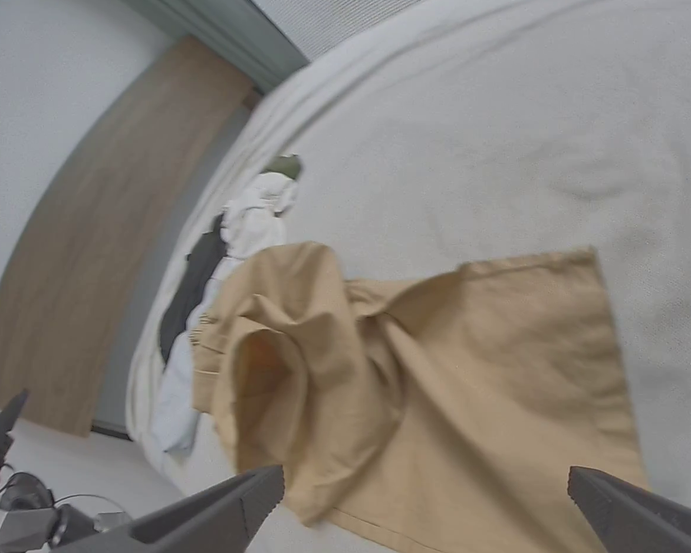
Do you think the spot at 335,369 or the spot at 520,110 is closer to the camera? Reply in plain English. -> The spot at 335,369 is closest.
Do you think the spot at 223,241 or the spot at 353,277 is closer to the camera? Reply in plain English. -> The spot at 353,277 is closest.
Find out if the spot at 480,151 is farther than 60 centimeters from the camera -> no
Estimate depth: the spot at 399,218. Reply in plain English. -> Approximately 33.5 centimeters.
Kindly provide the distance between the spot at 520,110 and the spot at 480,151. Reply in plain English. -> Estimated: 7.4 centimeters.
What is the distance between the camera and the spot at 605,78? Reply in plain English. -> Close to 22.8 centimeters.
